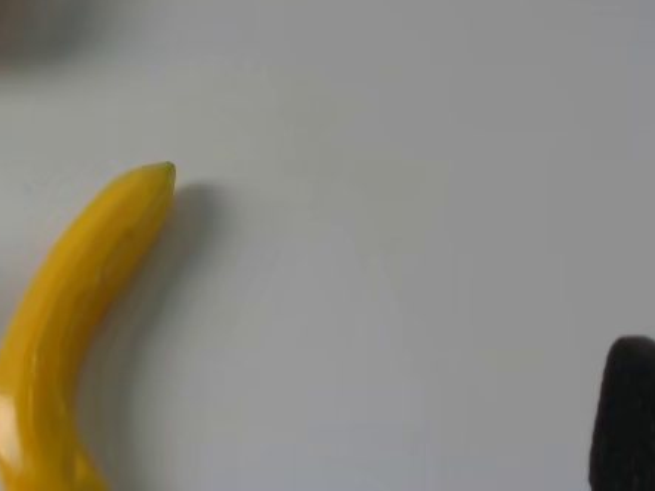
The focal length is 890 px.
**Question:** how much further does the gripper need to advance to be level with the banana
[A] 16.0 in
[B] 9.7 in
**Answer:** [B]

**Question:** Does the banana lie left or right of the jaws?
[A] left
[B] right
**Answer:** [A]

